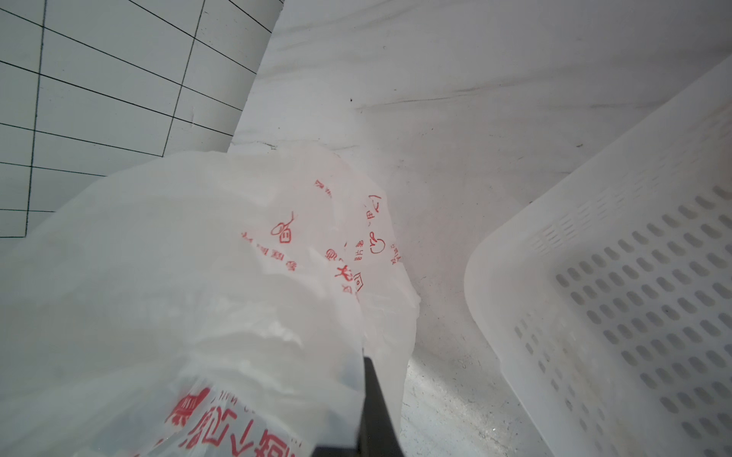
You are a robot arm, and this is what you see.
Depth of the spot at pixel (339, 139) from the viewer? Tell me briefly.
=> Its depth is about 14.7 inches.
The spot at pixel (409, 221): less than 9 inches from camera?
=> No.
Camera-to-spot at pixel (627, 421) range? Tell me briefly.
=> Close to 7.7 inches.
Which one is farther, camera-wise: the spot at pixel (432, 34) or the spot at pixel (229, 112)? Tell me briefly.
=> The spot at pixel (229, 112) sits farther back.
